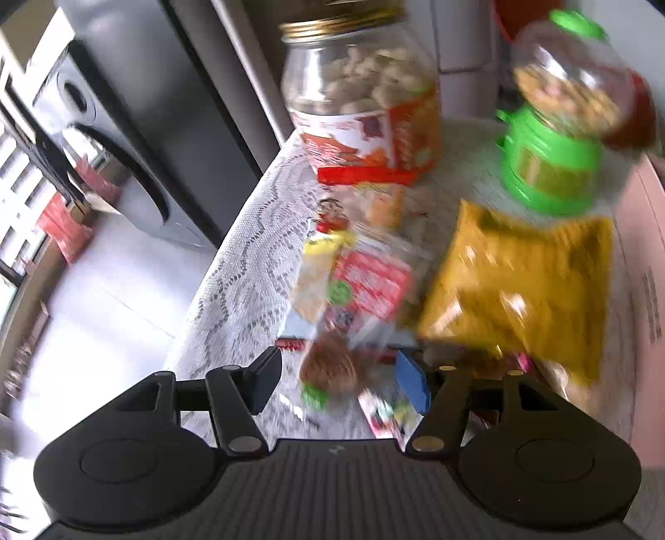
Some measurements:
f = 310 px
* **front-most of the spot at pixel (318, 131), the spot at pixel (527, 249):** The spot at pixel (527, 249)
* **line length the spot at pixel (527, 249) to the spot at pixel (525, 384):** 9.0 cm
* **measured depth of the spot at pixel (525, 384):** 7.3 cm
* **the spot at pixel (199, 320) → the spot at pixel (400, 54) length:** 24.6 cm
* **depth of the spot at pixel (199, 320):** 22.3 cm
